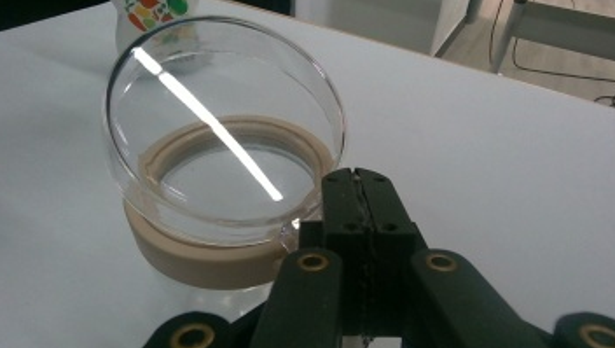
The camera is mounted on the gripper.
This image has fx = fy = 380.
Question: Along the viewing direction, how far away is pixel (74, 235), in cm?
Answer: About 23.8cm

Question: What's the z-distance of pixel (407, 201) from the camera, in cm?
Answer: About 26.4cm

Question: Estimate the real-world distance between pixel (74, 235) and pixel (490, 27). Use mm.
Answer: About 2474mm

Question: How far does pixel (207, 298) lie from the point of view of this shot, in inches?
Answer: About 8.2in

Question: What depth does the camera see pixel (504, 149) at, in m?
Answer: About 0.312m

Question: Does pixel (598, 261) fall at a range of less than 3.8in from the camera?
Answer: No

